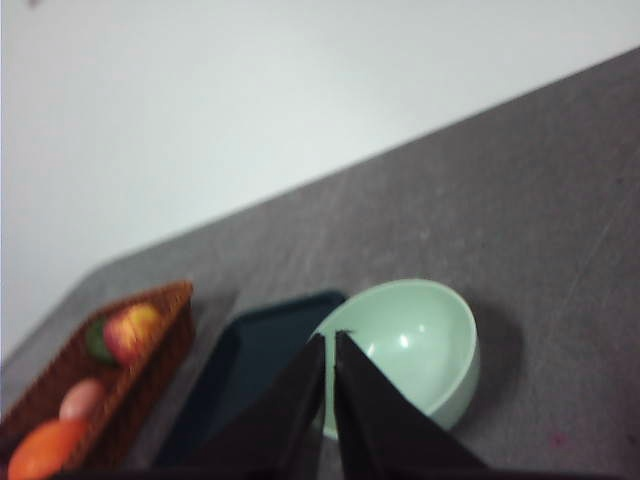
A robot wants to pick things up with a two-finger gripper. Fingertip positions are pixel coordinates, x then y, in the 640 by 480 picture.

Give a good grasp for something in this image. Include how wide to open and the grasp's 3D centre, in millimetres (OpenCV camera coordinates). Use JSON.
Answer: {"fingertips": [[435, 349], [482, 302]], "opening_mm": 53, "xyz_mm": [99, 66, 344]}

